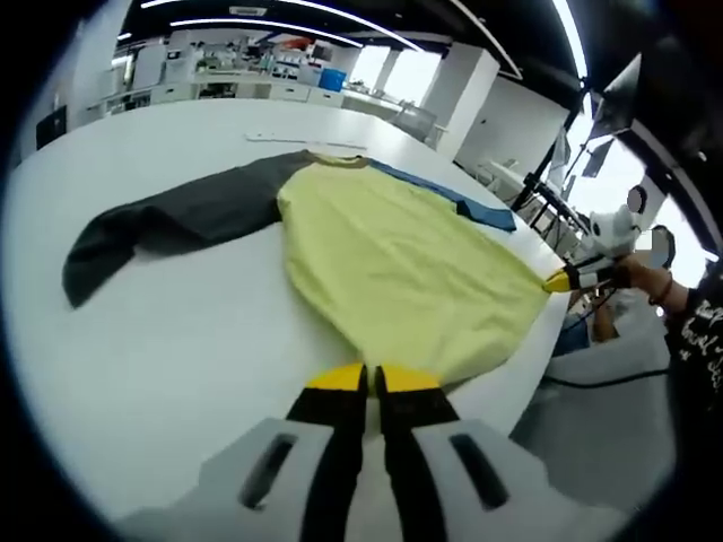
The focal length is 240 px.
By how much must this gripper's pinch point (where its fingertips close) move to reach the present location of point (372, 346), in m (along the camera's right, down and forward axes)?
(0.004, -0.001, 0.024)

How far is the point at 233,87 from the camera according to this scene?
9.291 ft

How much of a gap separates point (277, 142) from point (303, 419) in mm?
488

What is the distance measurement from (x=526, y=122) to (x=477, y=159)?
1347mm

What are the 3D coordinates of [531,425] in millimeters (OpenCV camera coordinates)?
(161, 156, 159)

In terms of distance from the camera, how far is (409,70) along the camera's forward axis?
12.689 feet

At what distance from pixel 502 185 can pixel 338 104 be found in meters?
1.892

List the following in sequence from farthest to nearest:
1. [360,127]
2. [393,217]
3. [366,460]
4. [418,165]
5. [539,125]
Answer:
[539,125] > [360,127] > [418,165] > [393,217] > [366,460]

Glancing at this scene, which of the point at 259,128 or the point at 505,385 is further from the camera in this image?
the point at 259,128

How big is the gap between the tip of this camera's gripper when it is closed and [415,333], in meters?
0.056

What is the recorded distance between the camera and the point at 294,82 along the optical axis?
177.3 centimetres

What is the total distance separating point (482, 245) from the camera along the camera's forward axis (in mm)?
333

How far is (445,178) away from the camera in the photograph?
59.8 centimetres

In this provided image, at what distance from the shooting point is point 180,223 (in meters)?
0.178

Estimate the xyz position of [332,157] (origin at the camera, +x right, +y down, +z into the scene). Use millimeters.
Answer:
(-68, -203, 401)

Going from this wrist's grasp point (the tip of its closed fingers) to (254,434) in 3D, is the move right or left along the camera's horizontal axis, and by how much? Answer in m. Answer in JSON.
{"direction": "left", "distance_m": 0.033}

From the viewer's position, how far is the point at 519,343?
0.761 feet

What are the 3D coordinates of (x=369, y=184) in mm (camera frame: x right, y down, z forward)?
(0, -132, 361)

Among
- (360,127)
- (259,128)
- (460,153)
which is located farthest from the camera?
(460,153)

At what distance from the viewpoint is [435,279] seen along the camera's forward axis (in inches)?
8.86

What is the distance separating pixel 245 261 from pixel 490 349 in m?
0.230

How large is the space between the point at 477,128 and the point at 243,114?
4.776 metres

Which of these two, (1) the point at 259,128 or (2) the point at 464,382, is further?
(1) the point at 259,128

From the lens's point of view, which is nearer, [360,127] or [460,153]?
[360,127]

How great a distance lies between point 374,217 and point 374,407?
204 mm

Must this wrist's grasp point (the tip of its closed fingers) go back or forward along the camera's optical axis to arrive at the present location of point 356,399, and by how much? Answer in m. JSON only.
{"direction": "back", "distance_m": 0.043}

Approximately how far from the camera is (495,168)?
1.938 metres
